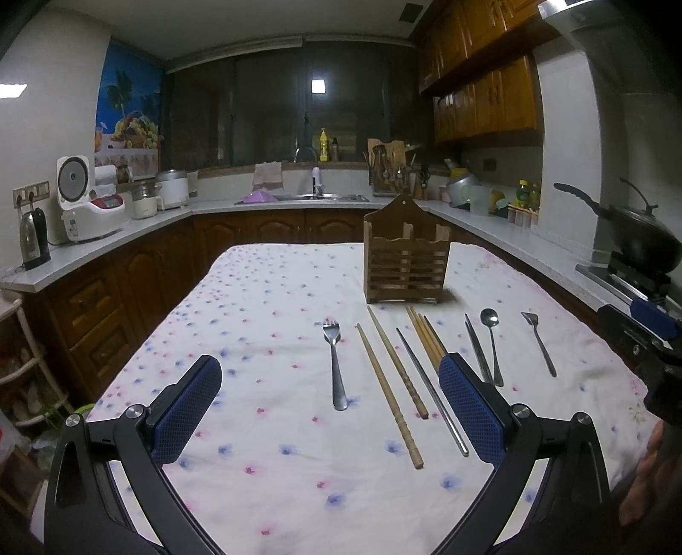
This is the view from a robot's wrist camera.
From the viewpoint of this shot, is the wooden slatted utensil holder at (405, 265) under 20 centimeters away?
no
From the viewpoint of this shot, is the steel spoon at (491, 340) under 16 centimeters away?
no
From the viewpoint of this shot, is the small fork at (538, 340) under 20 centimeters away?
no
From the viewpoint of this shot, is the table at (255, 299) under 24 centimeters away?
no
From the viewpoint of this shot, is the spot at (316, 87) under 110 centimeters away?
no
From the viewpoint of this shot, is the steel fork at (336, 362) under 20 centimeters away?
no
